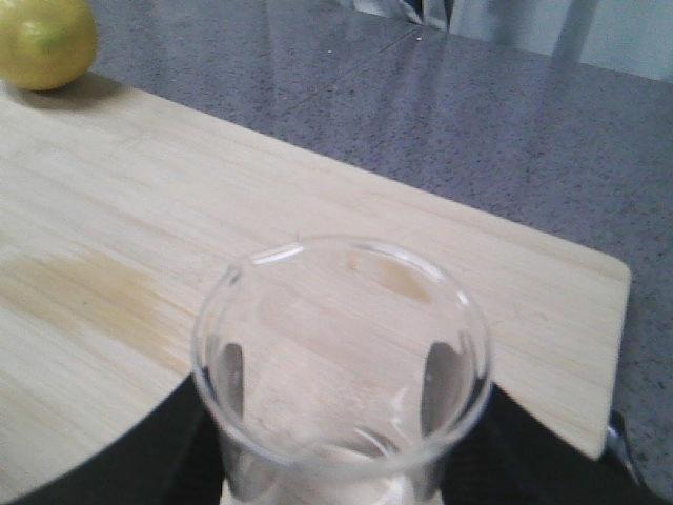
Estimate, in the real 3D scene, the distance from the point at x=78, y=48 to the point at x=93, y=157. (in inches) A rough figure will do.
The actual distance between the point at x=78, y=48 and the point at x=93, y=157 is close to 3 in.
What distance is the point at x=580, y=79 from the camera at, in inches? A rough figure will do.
Relative to the camera, the point at x=580, y=79 sits at a depth of 18 in.
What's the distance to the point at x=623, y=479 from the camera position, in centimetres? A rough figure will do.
The point at x=623, y=479 lies at roughly 7 cm from the camera.
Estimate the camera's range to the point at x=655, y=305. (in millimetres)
Relative to the camera, the point at x=655, y=305 sits at a depth of 232 mm.
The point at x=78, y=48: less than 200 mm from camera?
no
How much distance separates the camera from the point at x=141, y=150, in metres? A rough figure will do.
The range from the camera to the point at x=141, y=150 is 0.27 m.
